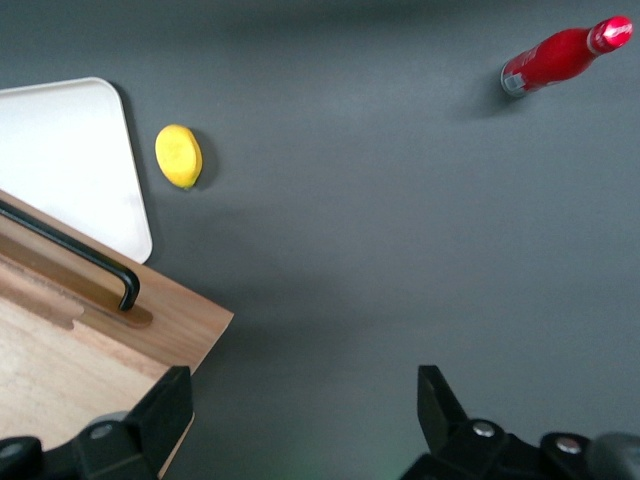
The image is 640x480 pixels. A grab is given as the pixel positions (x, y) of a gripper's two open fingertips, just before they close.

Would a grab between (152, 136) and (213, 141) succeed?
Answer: Yes

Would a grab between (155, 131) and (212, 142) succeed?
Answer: Yes

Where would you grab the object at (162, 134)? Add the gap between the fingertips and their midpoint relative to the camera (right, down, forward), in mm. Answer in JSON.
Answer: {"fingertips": [[182, 189], [187, 125]], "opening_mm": 90, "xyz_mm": [-198, -117, 544]}

